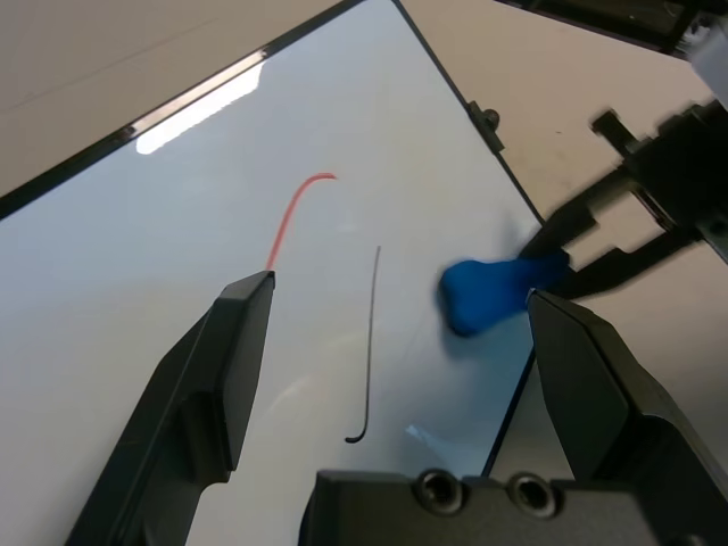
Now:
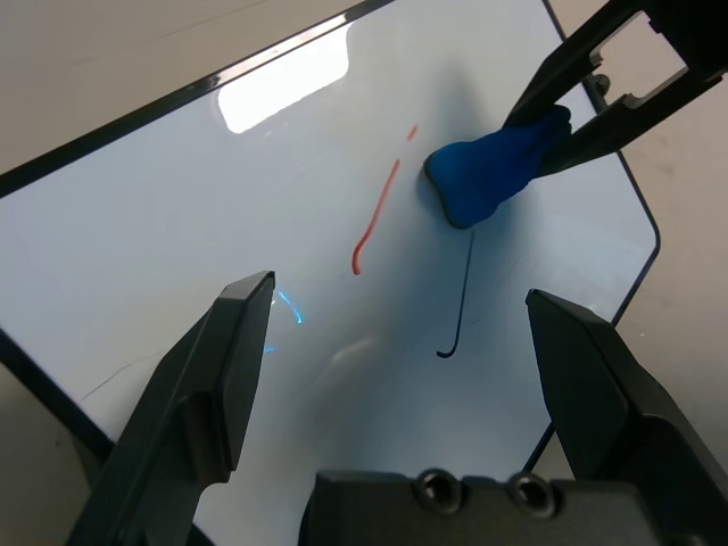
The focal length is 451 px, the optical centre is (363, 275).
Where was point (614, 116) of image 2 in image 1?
moved
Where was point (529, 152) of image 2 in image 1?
moved
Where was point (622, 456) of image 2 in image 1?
on the gripper
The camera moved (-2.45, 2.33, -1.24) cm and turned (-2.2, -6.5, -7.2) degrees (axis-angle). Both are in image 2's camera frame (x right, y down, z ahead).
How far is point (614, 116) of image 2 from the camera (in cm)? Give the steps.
In image 1: it moved, so can't triangulate
Estimated depth ~ 18.8 cm
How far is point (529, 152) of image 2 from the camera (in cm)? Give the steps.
In image 1: it moved, so can't triangulate
Estimated depth ~ 21.7 cm
